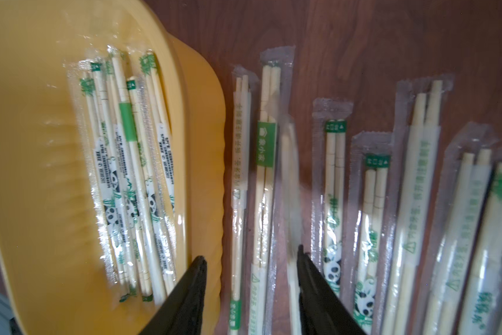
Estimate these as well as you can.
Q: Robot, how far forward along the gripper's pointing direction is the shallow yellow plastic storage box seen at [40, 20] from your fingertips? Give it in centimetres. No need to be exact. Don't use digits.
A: Seven centimetres.
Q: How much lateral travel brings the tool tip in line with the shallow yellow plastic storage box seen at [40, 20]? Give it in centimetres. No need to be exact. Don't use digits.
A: Left thirteen centimetres.
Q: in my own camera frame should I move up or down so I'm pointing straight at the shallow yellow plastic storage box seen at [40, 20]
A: Up.
